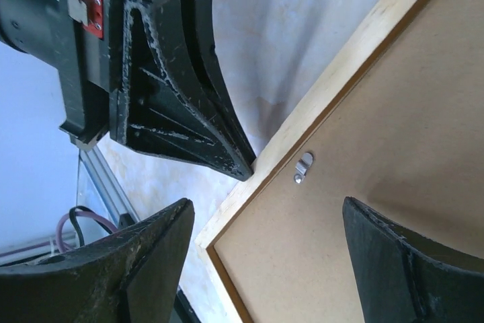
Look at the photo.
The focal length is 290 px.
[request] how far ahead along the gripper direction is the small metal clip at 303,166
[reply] 1.3 in or so.
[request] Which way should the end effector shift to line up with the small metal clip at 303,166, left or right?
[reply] Right, I think.
